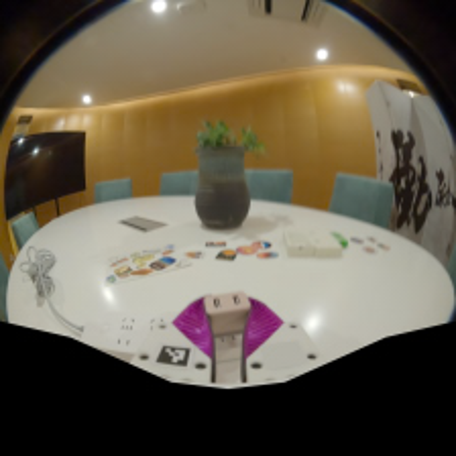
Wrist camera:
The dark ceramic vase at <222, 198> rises 0.268m from the work surface.
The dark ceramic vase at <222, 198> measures 0.164m across.
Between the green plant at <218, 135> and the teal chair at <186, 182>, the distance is 1.281m.
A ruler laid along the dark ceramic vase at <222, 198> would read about 0.260m.
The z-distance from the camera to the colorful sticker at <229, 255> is 0.439m.
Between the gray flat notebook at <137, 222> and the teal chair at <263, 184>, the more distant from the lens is the teal chair.
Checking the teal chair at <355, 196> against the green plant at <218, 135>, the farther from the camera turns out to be the teal chair.
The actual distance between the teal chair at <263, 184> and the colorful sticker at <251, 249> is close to 1.116m.
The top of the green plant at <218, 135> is 0.356m above the work surface.
